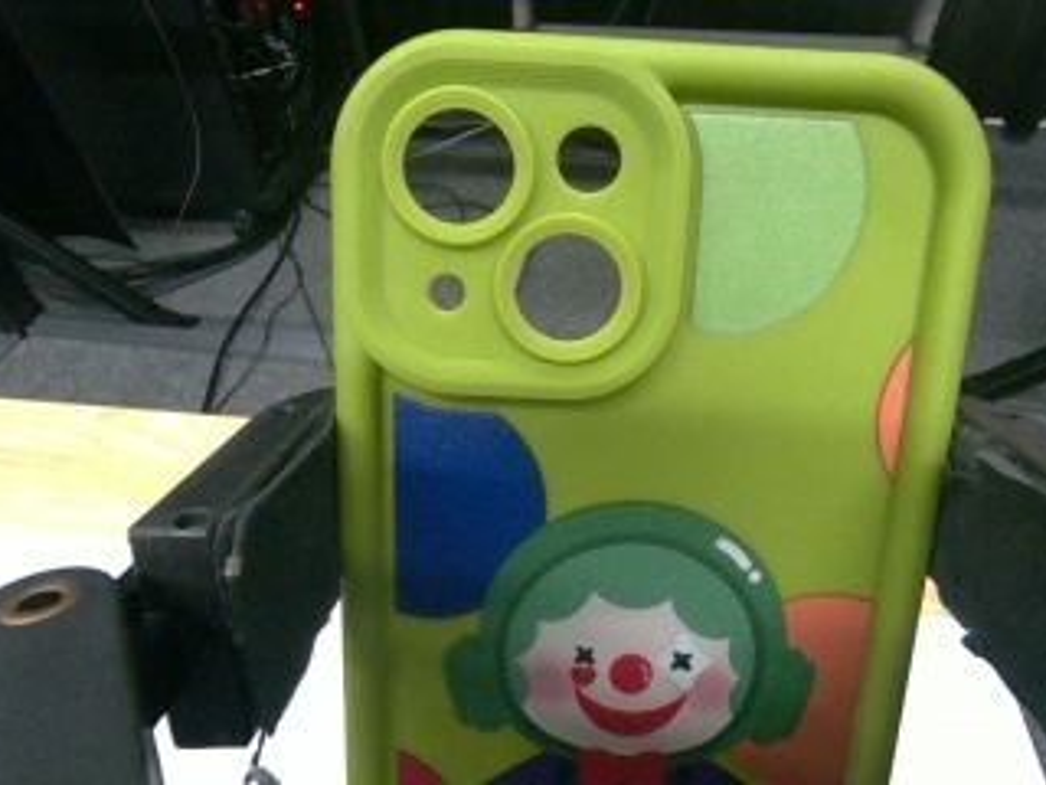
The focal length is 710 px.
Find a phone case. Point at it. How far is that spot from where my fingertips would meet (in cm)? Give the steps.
Where the fingertips would meet: pixel (613, 445), depth ≈ 11.2 cm
Phone case: pixel (652, 407), depth ≈ 8.1 cm
Ahead = object depth − fingertip depth = 8.1 − 11.2 = -3.1 cm
Right of the fingertips ≈ 0.2 cm
Down from the fingertips ≈ -0.7 cm
Distance = √(ahead² + right² + down²) = √((-3.1)² + 0.2² + (-0.7)²) = 3.2 cm
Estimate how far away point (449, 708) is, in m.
0.088
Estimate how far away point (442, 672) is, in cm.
8.8
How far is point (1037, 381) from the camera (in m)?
1.138
